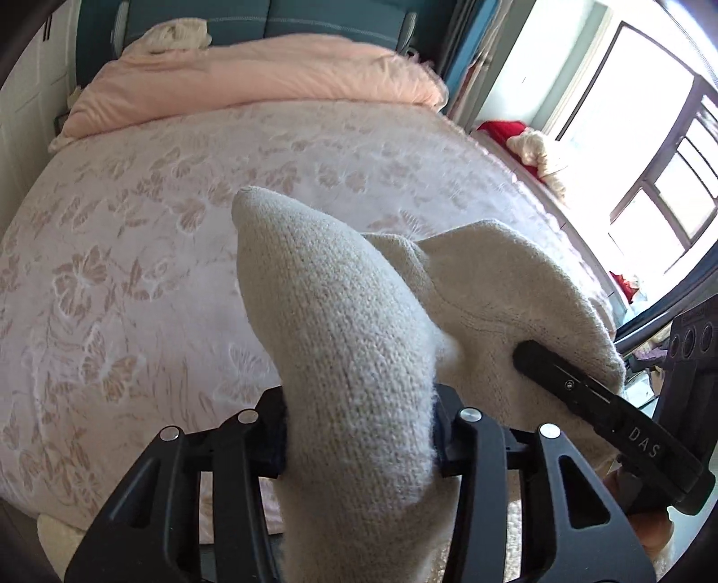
Depth-wise, of pixel (x=179, y=120) and pixel (x=542, y=374), the nearer is pixel (x=542, y=374).
The camera sees pixel (x=347, y=132) at a depth of 28.7 in.
Going straight from pixel (x=510, y=101) to pixel (x=460, y=211) covers 70.3 in.
Depth comparison of pixel (x=304, y=171) and pixel (x=402, y=70): the farther is pixel (x=402, y=70).
For pixel (x=510, y=101) versus pixel (x=460, y=211), closer to the camera is pixel (x=460, y=211).
The direct distance between pixel (x=179, y=120) and pixel (x=542, y=374) works out to 38.3 in.
distance from pixel (x=347, y=132) to pixel (x=402, y=70) is roughly 30.2 in
